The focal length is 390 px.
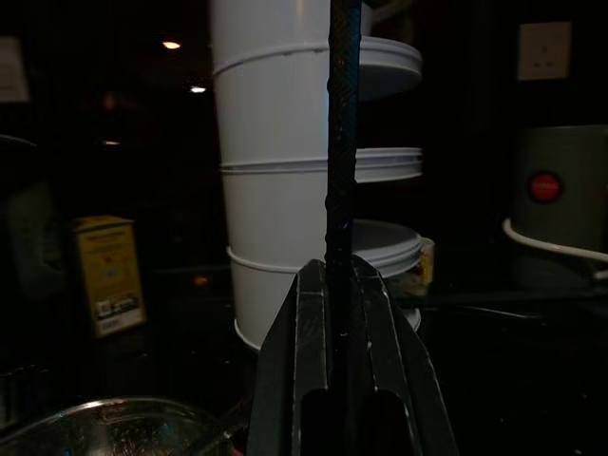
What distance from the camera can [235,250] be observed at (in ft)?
1.465

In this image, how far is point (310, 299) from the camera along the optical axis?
0.083 meters

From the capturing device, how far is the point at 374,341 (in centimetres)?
7.1

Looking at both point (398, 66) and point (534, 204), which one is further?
point (534, 204)

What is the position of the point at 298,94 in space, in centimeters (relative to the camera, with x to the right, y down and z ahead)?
(-0.8, -12.0, 36.1)

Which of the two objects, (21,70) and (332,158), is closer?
(332,158)

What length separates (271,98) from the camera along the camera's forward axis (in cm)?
36.8

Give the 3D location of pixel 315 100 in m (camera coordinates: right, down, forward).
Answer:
(0.008, -0.115, 0.363)

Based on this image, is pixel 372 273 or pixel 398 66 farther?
pixel 398 66

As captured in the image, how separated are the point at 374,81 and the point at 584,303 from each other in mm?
436

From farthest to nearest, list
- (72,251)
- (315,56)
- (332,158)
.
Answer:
(72,251)
(315,56)
(332,158)

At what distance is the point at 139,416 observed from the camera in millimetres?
254

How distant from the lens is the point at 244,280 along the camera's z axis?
0.437 metres

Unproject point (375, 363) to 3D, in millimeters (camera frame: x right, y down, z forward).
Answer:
(12, 24, 67)

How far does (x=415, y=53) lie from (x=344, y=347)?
0.403m

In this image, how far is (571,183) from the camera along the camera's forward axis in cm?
54.1

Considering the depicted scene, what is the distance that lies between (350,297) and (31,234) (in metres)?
0.415

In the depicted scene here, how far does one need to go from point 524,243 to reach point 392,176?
308mm

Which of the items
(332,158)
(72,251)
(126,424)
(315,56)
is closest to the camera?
(332,158)

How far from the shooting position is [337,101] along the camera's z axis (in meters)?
0.077

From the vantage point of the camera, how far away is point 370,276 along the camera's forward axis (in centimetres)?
8.8

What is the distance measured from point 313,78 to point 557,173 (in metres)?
0.402

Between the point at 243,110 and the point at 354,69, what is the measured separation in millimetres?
330
